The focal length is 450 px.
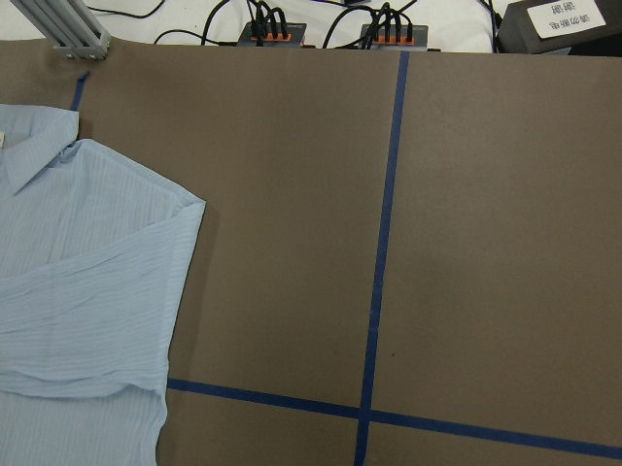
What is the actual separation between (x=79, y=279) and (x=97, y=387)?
0.121 metres

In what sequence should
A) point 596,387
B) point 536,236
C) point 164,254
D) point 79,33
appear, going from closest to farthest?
point 596,387, point 536,236, point 164,254, point 79,33

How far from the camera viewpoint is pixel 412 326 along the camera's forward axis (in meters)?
0.435

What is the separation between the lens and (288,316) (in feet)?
1.489

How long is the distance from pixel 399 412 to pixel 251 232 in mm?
233

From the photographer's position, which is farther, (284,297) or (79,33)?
(79,33)

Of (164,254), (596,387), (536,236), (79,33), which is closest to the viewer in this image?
(596,387)

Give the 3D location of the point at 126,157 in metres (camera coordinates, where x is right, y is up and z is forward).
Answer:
(-0.220, 0.088, 0.533)

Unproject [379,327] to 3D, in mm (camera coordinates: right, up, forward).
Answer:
(66, -94, 439)

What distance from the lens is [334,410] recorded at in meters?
0.422

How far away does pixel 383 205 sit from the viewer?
0.475m

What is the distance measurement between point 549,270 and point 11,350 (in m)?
0.559

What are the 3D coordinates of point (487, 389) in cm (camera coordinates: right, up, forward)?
(16.0, -14.5, 41.1)

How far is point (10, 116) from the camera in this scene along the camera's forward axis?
57.3 cm

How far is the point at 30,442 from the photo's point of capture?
0.447m

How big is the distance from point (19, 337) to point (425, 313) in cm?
42.7

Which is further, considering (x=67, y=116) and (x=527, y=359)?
(x=67, y=116)

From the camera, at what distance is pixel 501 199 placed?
1.509ft

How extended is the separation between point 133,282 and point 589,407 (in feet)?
1.503

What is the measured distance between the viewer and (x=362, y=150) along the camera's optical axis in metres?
0.495

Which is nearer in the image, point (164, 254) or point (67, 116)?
point (164, 254)

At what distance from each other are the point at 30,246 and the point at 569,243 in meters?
0.579

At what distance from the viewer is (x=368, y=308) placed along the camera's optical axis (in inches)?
17.56
